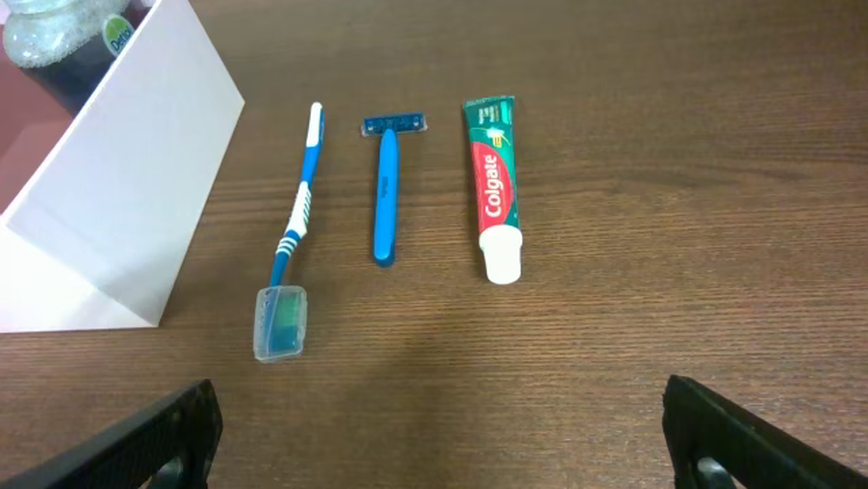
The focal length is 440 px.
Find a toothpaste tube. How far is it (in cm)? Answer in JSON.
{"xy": [486, 113], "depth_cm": 28.3}
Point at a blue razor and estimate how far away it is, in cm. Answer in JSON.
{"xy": [384, 127], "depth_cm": 30.0}
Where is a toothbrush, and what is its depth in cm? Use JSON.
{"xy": [296, 226], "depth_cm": 25.0}
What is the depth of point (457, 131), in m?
0.295
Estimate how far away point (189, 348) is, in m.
0.227
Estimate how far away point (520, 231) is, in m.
0.243
